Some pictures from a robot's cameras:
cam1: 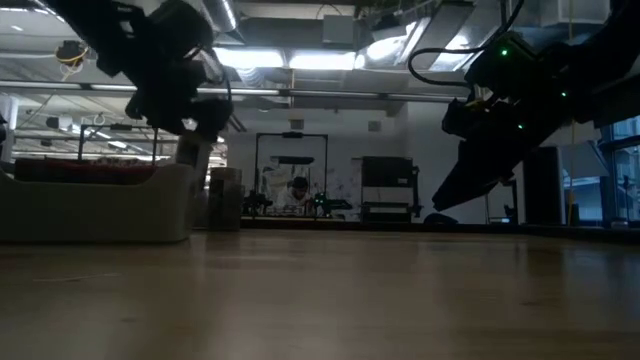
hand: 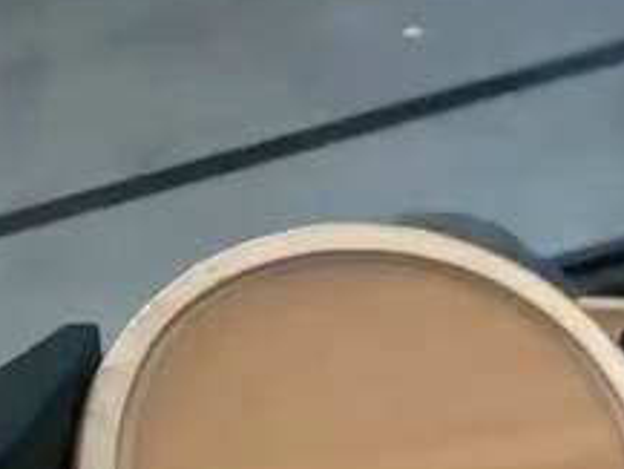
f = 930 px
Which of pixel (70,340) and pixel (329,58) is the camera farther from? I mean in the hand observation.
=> pixel (329,58)
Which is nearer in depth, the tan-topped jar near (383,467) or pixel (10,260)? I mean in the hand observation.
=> tan-topped jar near (383,467)
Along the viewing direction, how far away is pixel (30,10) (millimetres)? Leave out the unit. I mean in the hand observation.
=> 2625
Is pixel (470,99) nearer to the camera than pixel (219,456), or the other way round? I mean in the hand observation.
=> pixel (219,456)
